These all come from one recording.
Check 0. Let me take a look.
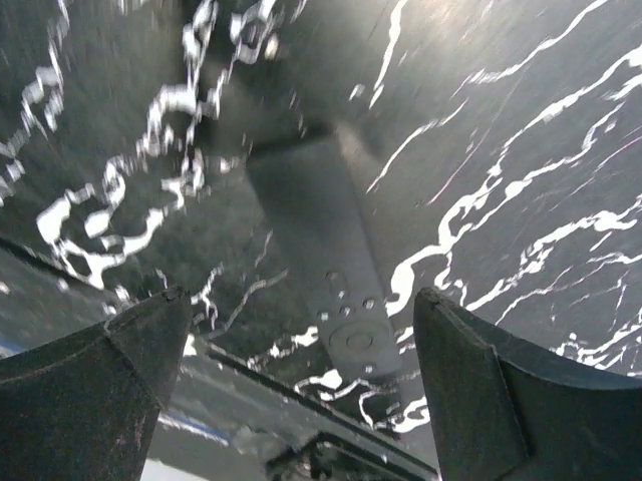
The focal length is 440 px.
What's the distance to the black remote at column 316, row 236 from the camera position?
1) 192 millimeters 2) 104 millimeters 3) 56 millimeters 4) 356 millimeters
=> 1
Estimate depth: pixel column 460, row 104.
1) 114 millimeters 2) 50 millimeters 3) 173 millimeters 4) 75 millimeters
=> 3
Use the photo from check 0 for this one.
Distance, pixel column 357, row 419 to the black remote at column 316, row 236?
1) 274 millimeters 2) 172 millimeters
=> 2
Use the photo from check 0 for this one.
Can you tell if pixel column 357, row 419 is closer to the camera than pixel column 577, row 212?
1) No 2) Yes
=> 1
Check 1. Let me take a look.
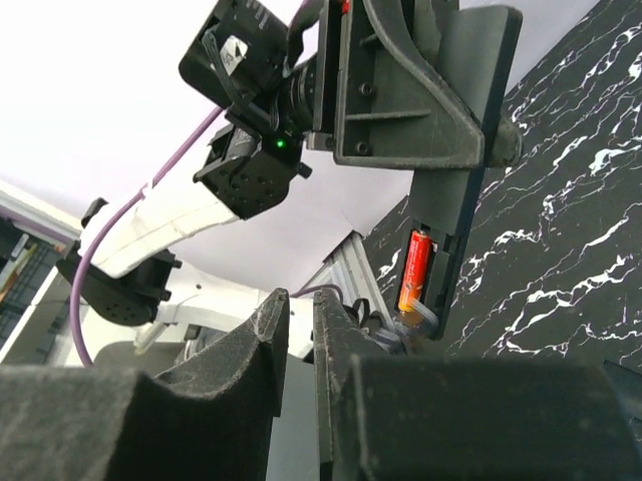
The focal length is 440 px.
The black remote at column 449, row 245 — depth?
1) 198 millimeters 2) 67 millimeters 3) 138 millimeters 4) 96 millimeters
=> 1
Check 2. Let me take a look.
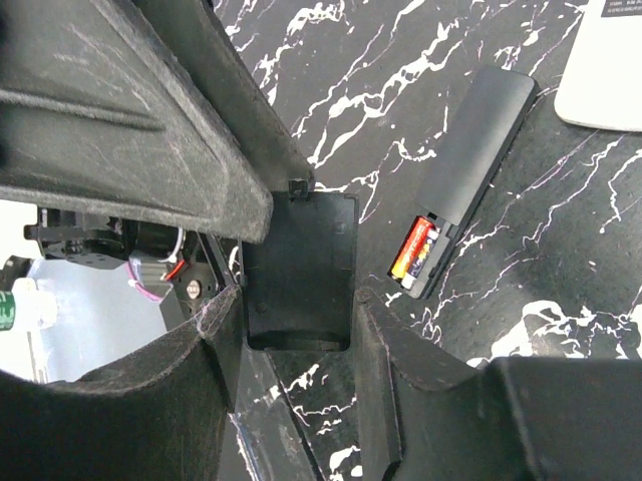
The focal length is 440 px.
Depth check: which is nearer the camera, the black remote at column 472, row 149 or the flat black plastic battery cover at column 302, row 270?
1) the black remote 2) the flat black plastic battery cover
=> 2
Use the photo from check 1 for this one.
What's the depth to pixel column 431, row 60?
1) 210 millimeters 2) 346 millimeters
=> 1
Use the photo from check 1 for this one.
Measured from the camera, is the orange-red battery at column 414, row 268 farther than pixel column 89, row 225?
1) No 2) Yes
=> 1
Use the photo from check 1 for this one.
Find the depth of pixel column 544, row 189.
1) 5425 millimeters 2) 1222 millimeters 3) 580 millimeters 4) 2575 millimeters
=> 3
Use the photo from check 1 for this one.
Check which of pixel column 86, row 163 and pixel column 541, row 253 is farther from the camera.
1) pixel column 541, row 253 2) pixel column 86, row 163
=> 2
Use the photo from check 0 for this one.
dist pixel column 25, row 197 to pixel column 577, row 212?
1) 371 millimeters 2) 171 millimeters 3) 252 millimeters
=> 3
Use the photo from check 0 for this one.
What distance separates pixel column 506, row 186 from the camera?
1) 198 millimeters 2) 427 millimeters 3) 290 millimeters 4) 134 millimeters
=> 1
